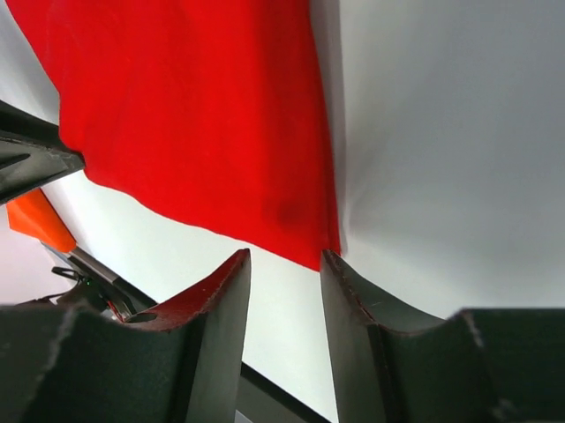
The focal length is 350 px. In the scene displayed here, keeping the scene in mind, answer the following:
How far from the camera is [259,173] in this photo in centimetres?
15.0

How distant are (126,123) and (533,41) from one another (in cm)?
19.0

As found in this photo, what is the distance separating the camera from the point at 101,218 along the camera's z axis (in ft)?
1.292

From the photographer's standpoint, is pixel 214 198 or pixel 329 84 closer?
pixel 329 84

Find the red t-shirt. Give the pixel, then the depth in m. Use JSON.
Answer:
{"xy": [194, 114], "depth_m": 0.158}

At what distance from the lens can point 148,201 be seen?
0.233 m

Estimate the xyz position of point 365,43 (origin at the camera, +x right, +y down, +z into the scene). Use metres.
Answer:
(0.025, -0.054, 0.108)

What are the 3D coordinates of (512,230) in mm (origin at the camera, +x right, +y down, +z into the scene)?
(74, 5, 113)

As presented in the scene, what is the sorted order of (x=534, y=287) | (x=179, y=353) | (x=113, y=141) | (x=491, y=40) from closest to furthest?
(x=179, y=353) < (x=491, y=40) < (x=534, y=287) < (x=113, y=141)

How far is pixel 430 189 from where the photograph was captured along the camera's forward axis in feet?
0.400

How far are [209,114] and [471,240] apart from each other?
0.117 metres

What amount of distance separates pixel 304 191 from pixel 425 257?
56mm

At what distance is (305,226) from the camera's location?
157 millimetres

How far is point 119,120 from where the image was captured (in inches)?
7.90

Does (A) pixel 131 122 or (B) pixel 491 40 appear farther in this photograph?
(A) pixel 131 122

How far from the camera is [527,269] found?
116 mm

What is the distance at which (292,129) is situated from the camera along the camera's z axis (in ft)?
0.429

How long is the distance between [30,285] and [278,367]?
767 mm

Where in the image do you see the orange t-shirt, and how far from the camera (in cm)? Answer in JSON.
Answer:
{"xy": [35, 220], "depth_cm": 52.7}
